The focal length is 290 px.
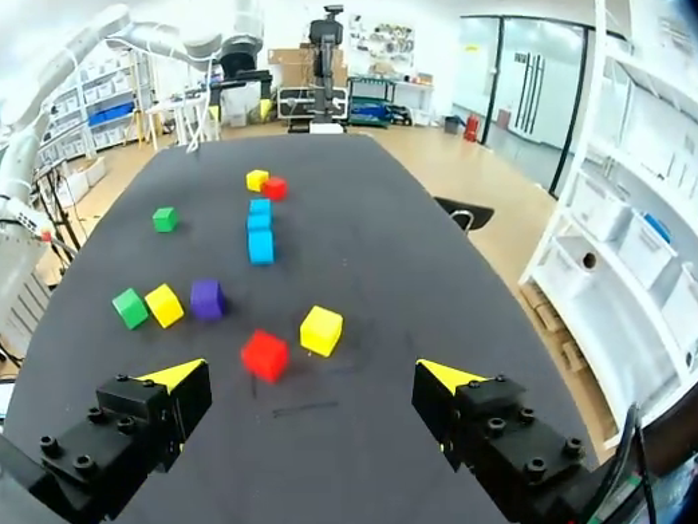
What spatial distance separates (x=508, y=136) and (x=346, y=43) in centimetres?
284.9

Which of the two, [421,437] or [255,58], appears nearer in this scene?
[421,437]

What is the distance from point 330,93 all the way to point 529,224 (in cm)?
219.8

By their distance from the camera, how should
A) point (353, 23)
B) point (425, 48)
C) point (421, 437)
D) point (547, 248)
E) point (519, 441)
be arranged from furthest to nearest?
point (425, 48) → point (353, 23) → point (547, 248) → point (421, 437) → point (519, 441)

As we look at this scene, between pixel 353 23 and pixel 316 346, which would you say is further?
pixel 353 23

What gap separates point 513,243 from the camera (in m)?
1.896

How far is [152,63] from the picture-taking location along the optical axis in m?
2.797

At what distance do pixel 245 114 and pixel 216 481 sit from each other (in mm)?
4434

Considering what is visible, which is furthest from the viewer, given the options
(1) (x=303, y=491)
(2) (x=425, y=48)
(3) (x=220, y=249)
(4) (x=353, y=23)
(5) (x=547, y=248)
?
(2) (x=425, y=48)

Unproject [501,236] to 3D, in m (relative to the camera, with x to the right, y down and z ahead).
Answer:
(1.175, -0.195, 1.946)

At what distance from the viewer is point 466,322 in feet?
1.016

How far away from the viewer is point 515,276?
1.606 m

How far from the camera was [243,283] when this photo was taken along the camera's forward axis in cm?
32.5

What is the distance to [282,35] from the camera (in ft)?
10.010

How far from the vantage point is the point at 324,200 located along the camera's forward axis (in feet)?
1.612

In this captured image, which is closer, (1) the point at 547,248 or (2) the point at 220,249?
(2) the point at 220,249

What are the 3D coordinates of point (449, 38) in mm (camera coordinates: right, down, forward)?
(1867, -3876, 3560)

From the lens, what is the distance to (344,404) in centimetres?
22.8

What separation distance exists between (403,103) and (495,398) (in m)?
5.151

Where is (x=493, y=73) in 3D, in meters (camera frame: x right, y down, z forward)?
(2.345, -2.928, 3.274)

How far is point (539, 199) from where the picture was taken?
2669 millimetres

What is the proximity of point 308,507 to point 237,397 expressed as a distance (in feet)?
0.383

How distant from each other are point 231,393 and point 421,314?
218mm
